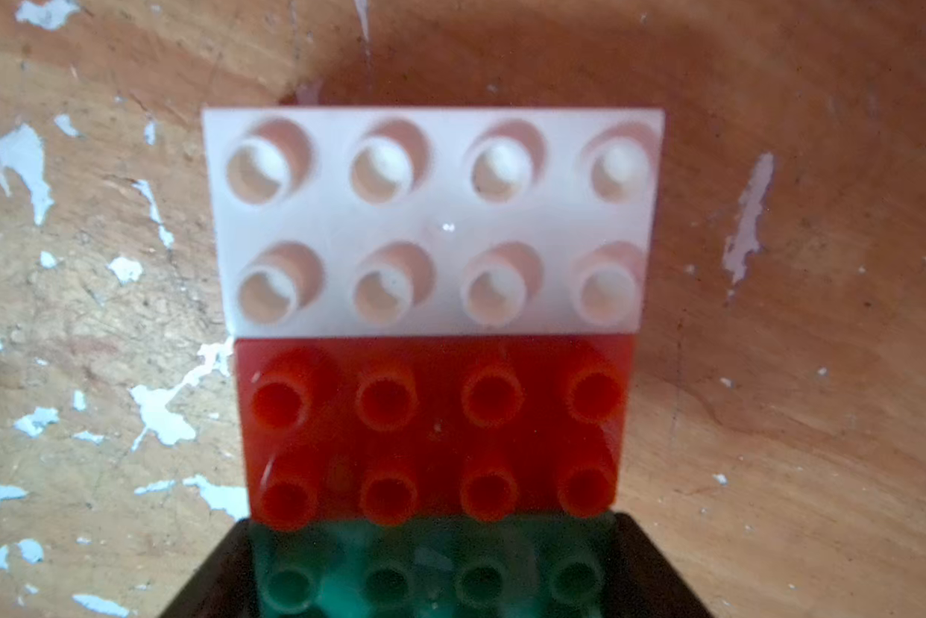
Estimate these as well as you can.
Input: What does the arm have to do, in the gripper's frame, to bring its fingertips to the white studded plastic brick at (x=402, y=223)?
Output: 0.6 cm to the left, 5.9 cm up, 0.6 cm forward
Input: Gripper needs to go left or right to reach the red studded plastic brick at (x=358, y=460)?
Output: Left
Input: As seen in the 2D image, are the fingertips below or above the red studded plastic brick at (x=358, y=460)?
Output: Below
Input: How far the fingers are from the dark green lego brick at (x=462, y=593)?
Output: 1.3 cm
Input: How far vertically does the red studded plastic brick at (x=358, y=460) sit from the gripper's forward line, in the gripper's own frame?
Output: 2.4 cm up
